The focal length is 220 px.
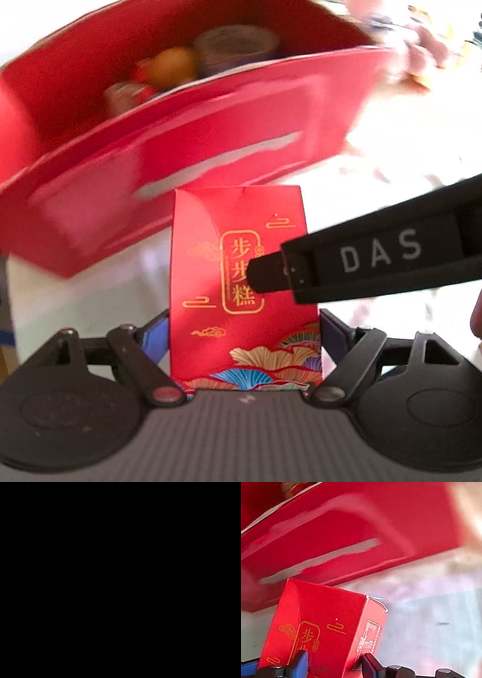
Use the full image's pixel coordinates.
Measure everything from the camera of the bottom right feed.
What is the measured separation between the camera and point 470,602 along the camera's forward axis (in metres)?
0.18

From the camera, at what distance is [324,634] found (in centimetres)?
14.2

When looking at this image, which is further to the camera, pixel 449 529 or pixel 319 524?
pixel 449 529

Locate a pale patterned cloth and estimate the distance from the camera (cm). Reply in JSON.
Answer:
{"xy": [471, 623], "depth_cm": 17.7}

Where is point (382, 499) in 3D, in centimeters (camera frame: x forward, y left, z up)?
(14.1, -1.4, 5.2)

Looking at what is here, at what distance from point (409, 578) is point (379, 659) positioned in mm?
81

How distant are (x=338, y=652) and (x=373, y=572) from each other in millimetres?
118

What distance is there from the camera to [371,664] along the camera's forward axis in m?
0.12

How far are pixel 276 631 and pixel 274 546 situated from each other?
0.07 metres

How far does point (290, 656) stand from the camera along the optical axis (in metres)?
0.14

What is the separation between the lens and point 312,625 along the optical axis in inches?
5.78

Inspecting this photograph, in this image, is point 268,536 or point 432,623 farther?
point 432,623

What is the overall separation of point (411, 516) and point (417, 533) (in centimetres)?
2.5

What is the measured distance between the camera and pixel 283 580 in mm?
229

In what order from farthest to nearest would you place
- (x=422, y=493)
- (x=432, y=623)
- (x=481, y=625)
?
1. (x=432, y=623)
2. (x=481, y=625)
3. (x=422, y=493)

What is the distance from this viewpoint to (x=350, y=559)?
0.21m

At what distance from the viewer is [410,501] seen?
14.6cm

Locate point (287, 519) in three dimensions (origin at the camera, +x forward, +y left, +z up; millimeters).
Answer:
(144, 48, 42)
